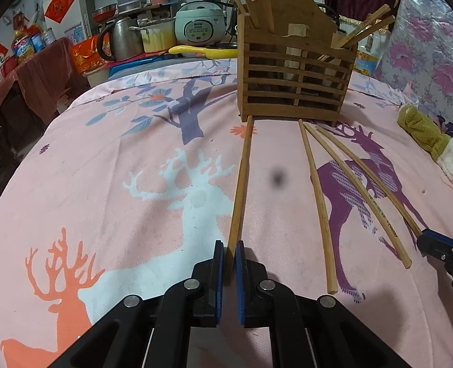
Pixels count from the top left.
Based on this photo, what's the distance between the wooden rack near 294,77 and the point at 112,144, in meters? 0.232 m.
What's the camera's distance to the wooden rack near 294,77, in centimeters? 19.8 cm.
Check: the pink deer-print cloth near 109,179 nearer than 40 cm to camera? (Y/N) Y.
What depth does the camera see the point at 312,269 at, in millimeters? 114 mm.
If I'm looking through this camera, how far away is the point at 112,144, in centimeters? 20.3 cm.
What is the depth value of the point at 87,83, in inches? 57.4 in.
